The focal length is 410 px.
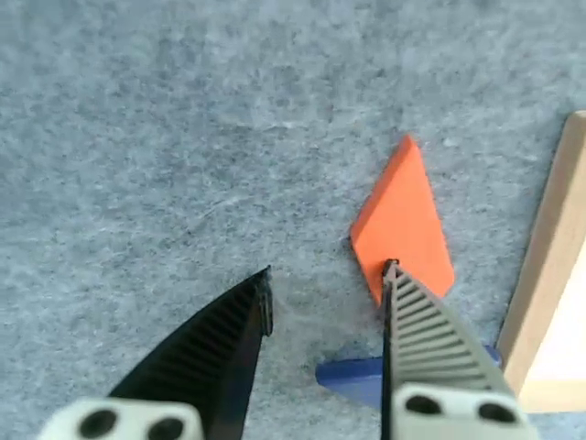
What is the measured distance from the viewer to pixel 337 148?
110 millimetres

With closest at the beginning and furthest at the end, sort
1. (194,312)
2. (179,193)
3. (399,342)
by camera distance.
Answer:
(399,342), (179,193), (194,312)

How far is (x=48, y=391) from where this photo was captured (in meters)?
0.17

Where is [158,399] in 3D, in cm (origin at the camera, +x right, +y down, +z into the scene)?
(-2.6, 3.4, 7.9)

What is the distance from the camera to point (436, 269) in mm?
129

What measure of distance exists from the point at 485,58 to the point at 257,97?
0.06 meters

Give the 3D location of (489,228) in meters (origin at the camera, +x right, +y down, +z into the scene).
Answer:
(0.059, 0.002, 0.125)

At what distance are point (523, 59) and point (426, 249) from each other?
5.6 centimetres

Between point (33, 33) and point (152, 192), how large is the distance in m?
0.05

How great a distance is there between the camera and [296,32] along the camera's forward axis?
9.4 cm

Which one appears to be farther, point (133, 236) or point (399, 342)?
point (133, 236)

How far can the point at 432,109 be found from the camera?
0.344 feet

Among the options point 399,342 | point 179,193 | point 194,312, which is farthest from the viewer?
point 194,312

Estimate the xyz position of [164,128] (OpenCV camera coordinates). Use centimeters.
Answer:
(-3.3, -2.3, 10.6)

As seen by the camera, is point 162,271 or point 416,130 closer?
point 416,130

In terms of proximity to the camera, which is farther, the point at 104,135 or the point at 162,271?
the point at 162,271

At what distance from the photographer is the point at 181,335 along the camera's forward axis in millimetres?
97

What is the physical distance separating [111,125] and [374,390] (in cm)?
12.2

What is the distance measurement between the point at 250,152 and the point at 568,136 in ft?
0.27

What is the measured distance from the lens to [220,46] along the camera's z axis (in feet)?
0.31

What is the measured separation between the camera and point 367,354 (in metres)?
0.15

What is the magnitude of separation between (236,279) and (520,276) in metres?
0.09

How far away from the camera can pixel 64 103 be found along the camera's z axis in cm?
10.2
